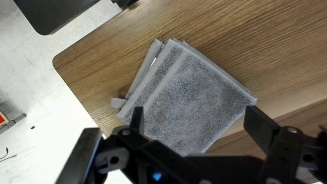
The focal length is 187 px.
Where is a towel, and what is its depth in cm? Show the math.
Position in the image: (191, 97)
Endpoints: (148, 70), (219, 137)
Apparent size = sqrt((219 - 148)**2 + (137 - 70)**2) = 98 px
Actual size ~ 16.2 cm
Depth = focal length * actual size / apparent size = 187 * 16.2 / 98 = 30.9 cm
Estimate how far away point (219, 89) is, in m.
0.280
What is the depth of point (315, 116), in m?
0.322
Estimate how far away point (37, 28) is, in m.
0.324
